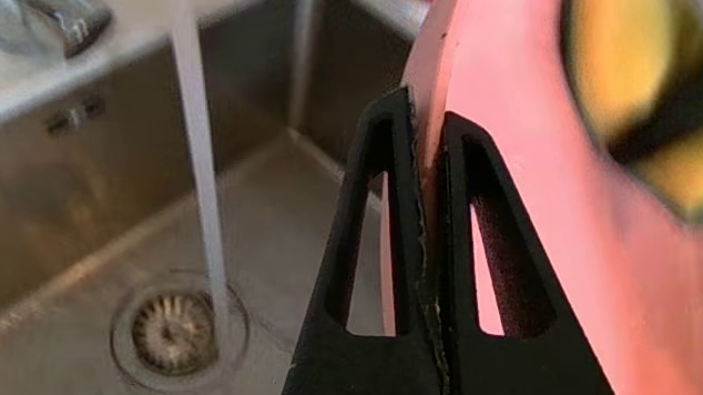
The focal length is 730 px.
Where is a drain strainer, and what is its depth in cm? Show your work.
Location: (166, 353)
Edges: (179, 272), (179, 391)
Span in pixels = 391 - 272 = 119 px
True span ~ 11.4 cm
Distance = focal length * true span / span in pixels = 730 * 11.4 / 119 = 69.9 cm
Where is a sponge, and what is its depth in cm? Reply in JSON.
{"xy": [620, 57], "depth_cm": 21.5}
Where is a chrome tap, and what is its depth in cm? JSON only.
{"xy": [49, 12], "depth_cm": 44.9}
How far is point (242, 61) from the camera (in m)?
0.680
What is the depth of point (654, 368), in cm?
24.4
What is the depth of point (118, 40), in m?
0.564
